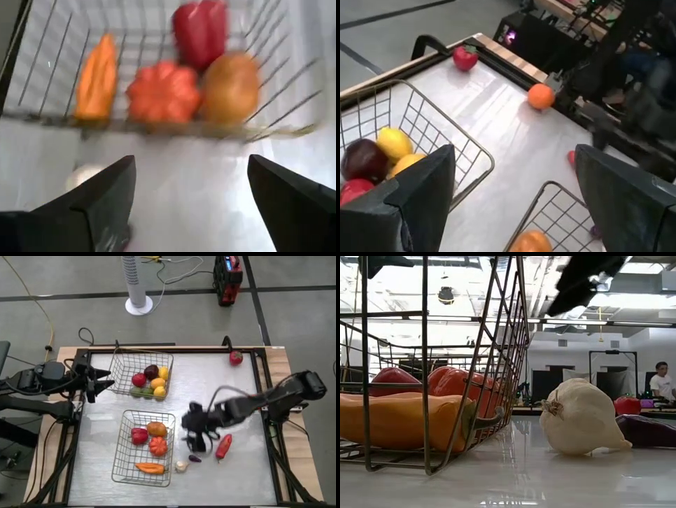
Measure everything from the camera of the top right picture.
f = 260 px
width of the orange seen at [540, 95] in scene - 8.1 centimetres
